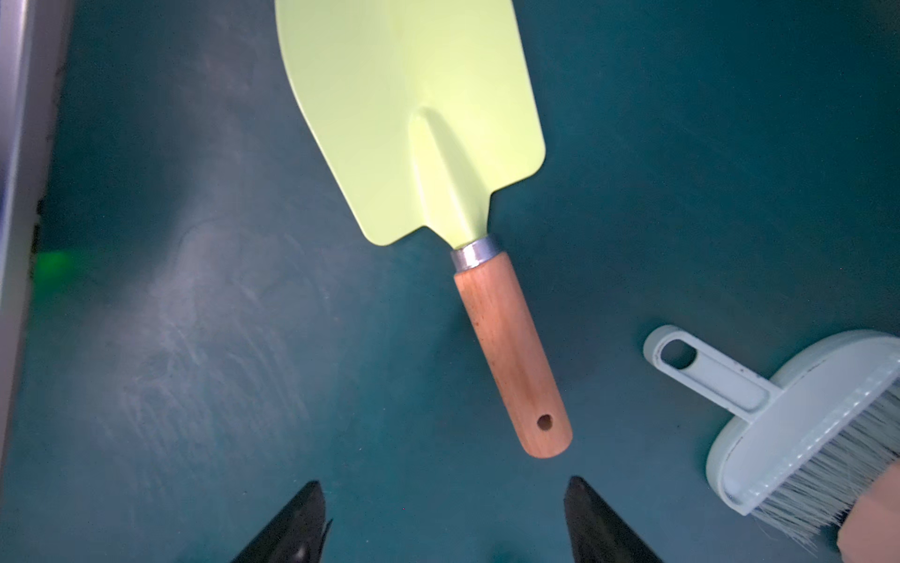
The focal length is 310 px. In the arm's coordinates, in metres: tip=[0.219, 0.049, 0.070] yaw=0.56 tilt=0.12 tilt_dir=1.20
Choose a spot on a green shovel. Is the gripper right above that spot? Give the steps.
Green shovel: pixel (506, 341)
Going straight down, the gripper lands at: (432, 353)
Gap right in the image ≈ 0.027 m
Gap up in the image ≈ 0.022 m
Image right, in the arm's axes = (cos(yaw), sin(yaw)) = (cos(0.56), sin(0.56)) = (0.847, 0.531)
Image up, in the arm's axes = (-sin(yaw), cos(yaw)) = (-0.531, 0.847)
Move = gap right × image right + gap up × image up = 0.027 × (0.847, 0.531) + 0.022 × (-0.531, 0.847) = (0.011, 0.033) m
Goal = tip + move = (0.219, 0.049) + (0.011, 0.033) = (0.230, 0.082) m
Distance to move = √(0.011² + 0.033²) = 0.035 m
Lined up (within 0.02 m)? 0.035 ≥ 0.02, so no
